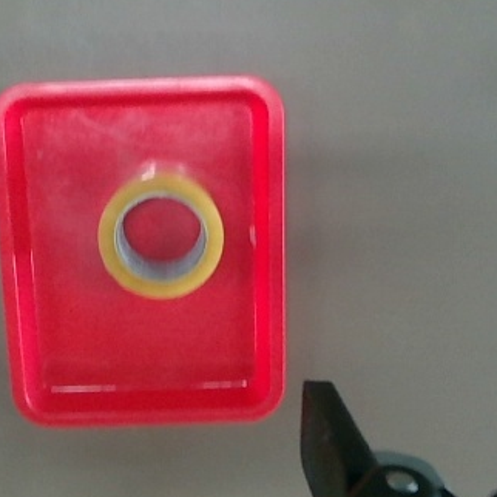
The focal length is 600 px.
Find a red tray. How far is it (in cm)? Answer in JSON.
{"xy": [161, 337], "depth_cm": 60.2}
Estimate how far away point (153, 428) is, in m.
0.620
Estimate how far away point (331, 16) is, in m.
0.552
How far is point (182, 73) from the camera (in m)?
0.561
